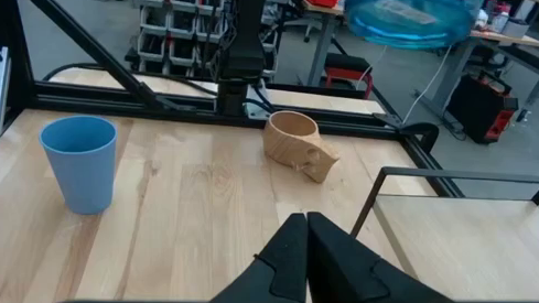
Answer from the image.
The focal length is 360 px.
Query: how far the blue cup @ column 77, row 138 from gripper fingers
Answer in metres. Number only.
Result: 0.422
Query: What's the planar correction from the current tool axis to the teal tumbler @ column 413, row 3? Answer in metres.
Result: right: 0.059, up: 0.069
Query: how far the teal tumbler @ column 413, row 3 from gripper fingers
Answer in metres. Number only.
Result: 0.129
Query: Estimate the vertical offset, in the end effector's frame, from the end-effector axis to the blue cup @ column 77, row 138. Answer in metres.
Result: down: 0.068
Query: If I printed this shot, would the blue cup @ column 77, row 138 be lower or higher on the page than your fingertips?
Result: higher
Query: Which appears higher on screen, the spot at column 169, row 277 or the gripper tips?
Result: the gripper tips
